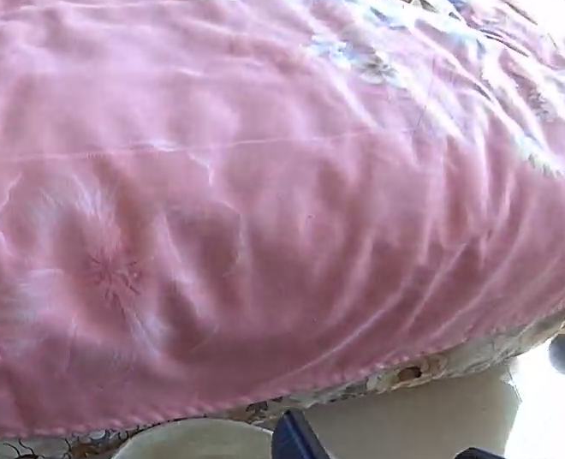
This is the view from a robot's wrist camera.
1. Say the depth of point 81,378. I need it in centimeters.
27.9
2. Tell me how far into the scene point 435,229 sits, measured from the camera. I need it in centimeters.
33.6
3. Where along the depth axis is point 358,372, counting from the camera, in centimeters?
38.8
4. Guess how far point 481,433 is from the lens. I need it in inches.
32.3
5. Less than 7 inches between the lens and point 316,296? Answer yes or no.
no
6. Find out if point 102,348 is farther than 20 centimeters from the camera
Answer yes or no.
yes
